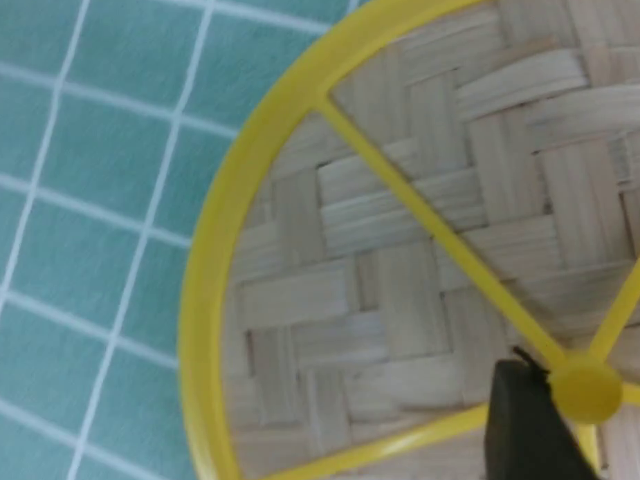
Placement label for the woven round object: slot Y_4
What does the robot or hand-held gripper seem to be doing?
It seems to be reaching for the small yellow knob where the spokes meet.

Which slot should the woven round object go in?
Slot Y_4

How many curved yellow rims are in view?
One

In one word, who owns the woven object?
Unknown

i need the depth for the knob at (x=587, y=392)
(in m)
Approximately 0.116 meters.

